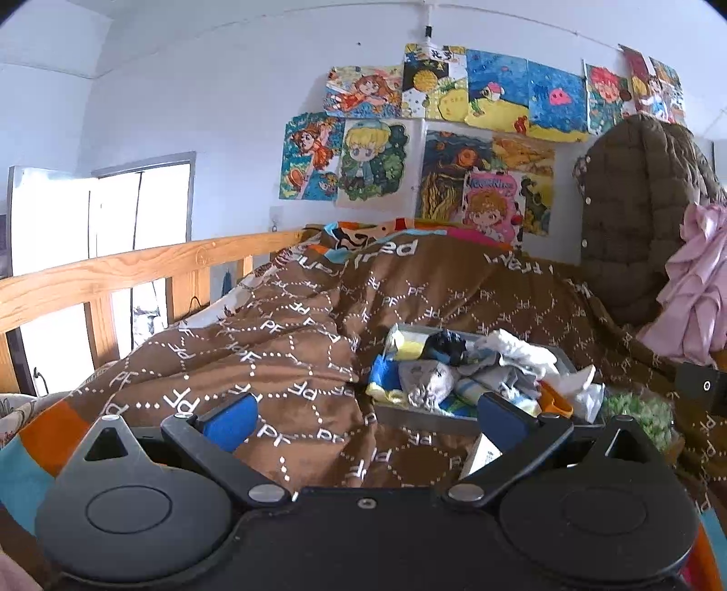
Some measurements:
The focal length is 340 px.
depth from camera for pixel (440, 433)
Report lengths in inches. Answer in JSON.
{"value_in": 17.0}
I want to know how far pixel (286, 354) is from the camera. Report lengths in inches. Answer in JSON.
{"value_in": 17.1}
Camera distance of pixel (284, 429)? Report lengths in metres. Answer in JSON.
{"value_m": 0.316}
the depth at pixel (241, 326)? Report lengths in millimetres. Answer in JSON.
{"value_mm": 526}
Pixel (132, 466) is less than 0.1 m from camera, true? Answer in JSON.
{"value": true}
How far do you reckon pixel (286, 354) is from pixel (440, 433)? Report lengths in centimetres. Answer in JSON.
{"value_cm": 23.0}
